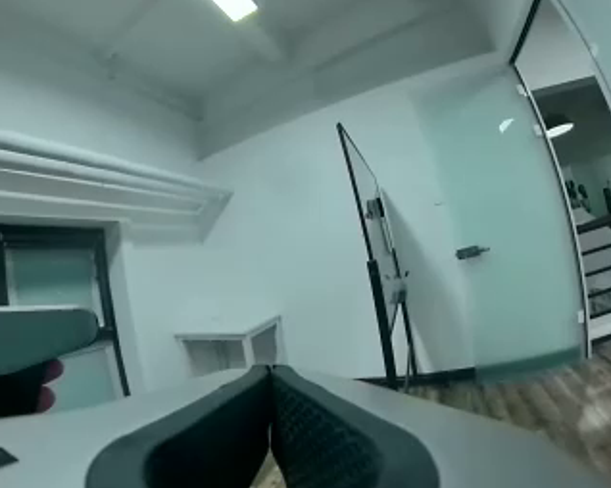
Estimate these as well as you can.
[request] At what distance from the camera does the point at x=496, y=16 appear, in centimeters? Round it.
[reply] about 174 centimeters
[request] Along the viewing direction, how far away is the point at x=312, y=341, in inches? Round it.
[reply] about 104 inches
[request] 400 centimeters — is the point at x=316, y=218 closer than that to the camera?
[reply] yep
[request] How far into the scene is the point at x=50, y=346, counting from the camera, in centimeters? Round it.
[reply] about 11 centimeters
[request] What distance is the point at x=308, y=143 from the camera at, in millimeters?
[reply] about 2602 millimeters
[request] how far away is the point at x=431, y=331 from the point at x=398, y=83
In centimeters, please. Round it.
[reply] about 206 centimeters
